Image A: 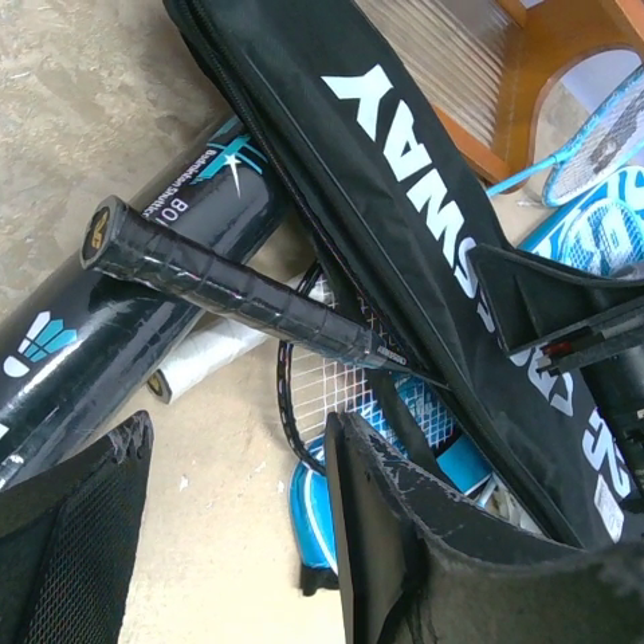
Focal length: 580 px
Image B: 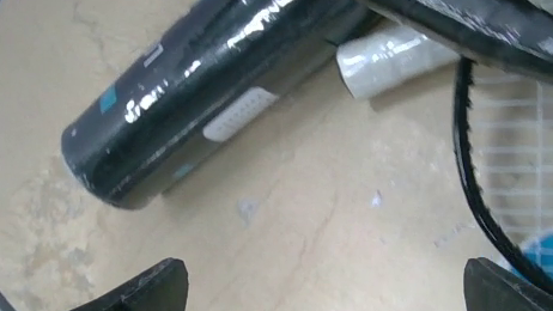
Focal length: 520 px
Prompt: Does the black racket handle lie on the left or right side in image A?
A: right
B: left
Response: B

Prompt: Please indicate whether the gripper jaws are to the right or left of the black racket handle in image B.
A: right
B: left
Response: B

